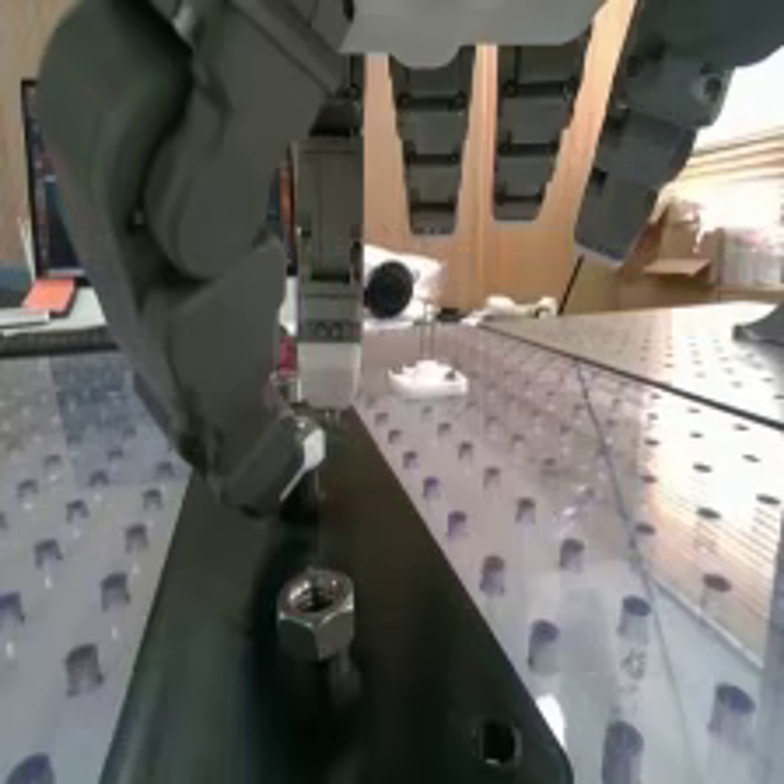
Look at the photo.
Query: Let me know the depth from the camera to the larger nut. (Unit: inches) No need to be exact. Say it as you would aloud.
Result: three inches
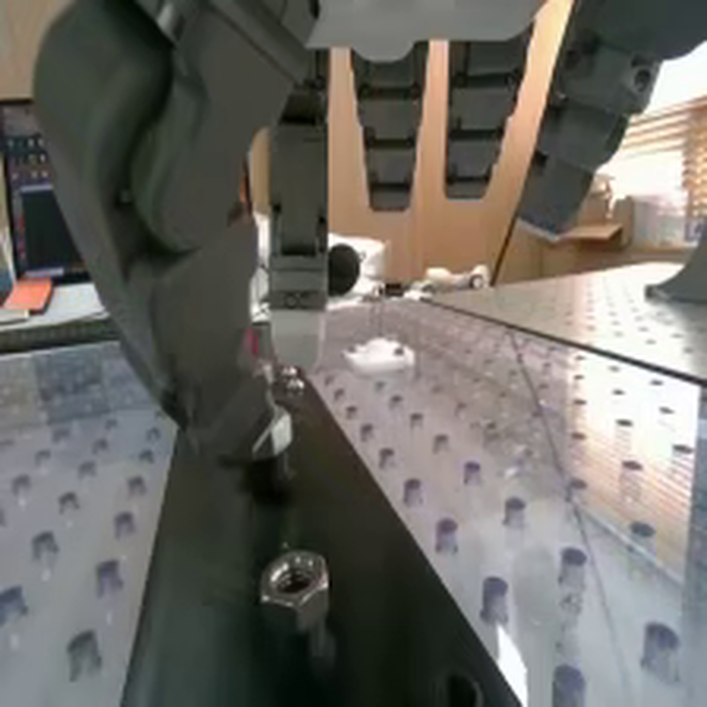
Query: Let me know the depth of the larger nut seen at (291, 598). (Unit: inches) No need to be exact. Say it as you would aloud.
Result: three inches
